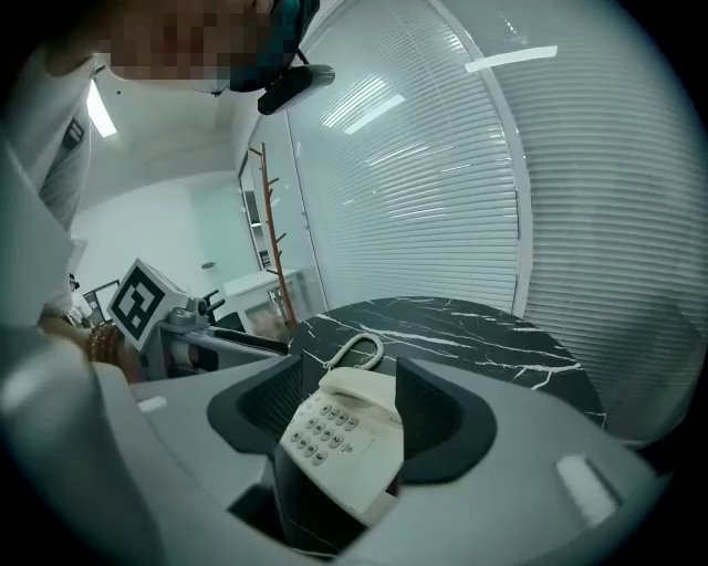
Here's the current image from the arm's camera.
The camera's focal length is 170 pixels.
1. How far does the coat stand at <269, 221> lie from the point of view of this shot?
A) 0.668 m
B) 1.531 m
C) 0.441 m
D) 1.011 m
D)
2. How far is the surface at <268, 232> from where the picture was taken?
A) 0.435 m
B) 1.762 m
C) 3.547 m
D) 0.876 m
B)
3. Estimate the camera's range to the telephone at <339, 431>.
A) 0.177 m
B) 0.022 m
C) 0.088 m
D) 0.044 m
A)
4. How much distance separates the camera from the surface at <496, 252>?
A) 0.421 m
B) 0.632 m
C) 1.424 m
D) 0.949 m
A)
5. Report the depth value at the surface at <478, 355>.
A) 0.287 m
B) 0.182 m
A)
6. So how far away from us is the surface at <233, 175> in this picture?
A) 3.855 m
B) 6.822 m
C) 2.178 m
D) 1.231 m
C)
